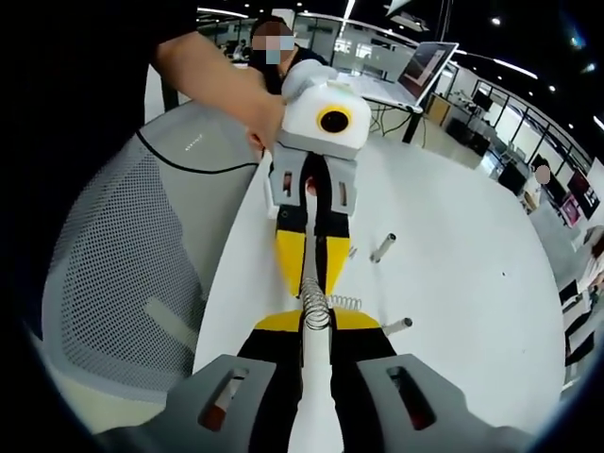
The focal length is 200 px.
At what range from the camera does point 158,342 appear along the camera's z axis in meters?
0.140

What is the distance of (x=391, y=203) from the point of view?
1.224 ft

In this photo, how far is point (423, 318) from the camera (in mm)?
227

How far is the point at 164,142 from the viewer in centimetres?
18.2

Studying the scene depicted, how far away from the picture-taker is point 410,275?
0.892 ft

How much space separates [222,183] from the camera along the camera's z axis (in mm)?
296

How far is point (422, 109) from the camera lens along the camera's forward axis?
0.436m

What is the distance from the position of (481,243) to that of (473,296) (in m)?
0.175

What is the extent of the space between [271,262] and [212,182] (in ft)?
0.494

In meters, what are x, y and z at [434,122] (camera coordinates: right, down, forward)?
(2.993, -2.430, 3.700)

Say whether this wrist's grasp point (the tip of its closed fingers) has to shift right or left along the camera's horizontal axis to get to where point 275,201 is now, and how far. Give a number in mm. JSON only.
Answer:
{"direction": "left", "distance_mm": 31}

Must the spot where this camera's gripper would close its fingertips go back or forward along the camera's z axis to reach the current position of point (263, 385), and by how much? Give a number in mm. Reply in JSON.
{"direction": "back", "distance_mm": 83}

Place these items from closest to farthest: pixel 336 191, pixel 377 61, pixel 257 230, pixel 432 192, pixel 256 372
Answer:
pixel 256 372
pixel 336 191
pixel 257 230
pixel 432 192
pixel 377 61

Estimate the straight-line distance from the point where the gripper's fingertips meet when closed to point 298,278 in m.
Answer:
0.029

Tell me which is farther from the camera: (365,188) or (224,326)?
(365,188)

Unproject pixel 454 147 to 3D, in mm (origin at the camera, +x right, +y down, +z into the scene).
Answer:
(2873, -1502, 3029)

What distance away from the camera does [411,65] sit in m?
0.497

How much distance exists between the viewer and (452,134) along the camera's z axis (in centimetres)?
347.7

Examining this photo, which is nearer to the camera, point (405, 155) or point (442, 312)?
point (442, 312)

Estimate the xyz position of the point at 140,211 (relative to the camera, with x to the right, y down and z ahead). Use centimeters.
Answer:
(-17.8, -1.1, 15.2)

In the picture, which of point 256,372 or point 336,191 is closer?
point 256,372

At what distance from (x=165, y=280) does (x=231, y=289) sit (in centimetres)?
8.3

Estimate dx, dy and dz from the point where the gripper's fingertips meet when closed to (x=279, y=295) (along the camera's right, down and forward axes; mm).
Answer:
(-41, 26, 102)

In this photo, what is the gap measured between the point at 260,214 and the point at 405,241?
0.245 m

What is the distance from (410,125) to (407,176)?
36.0 centimetres

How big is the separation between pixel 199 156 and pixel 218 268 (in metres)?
0.160

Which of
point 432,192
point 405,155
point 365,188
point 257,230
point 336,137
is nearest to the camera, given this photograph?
point 336,137
